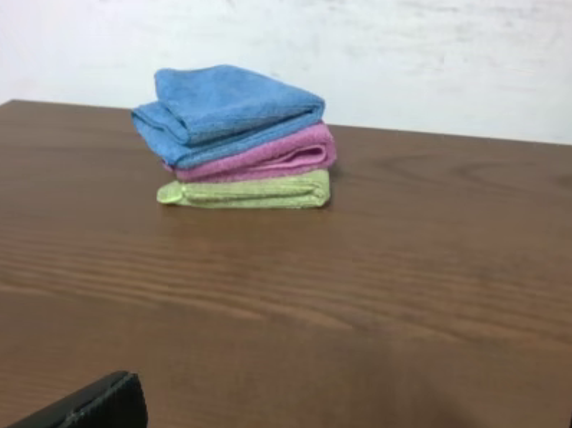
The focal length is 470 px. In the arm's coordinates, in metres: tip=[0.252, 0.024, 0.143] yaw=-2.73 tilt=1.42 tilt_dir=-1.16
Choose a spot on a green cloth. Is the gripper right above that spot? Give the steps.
Green cloth: pixel (296, 191)
Going straight down, the gripper lands: below the image
Offset right in the image ~ -0.050 m
Offset up in the image ~ 0.318 m
Image right, in the arm's axes = (cos(yaw), sin(yaw)) = (cos(-2.73), sin(-2.73)) = (-0.916, -0.400)
Image up, in the arm's axes = (-sin(yaw), cos(yaw)) = (0.400, -0.916)
Move = offset right * image right + offset up * image up = -0.050 * (-0.916, -0.400) + 0.318 * (0.400, -0.916) = (0.173, -0.271) m
Target = tip + move = (0.252, 0.024) + (0.173, -0.271) = (0.425, -0.247) m
Length of the move = sqrt(0.173**2 + (-0.271)**2) = 0.322 m
Lined up (within 0.02 m)? 0.322 >= 0.02, so no
